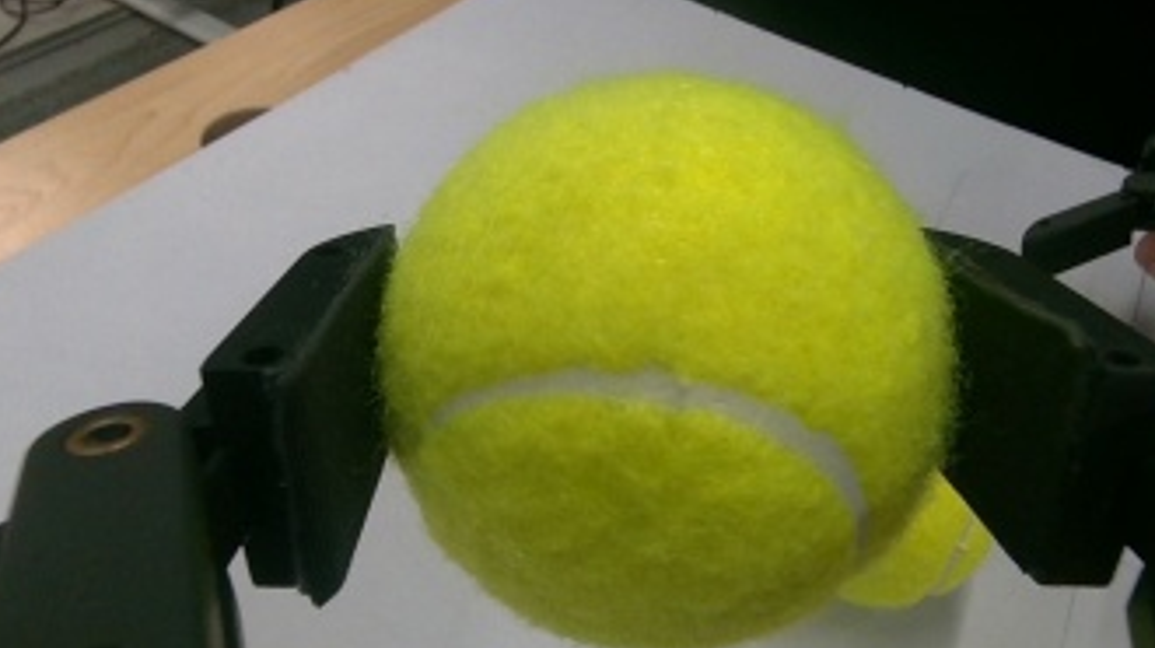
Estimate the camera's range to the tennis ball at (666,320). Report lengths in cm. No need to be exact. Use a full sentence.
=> Looking through the camera, the tennis ball at (666,320) is about 7 cm away.
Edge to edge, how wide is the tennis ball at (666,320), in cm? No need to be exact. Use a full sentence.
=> Side to side, the width of the tennis ball at (666,320) is about 6 cm.
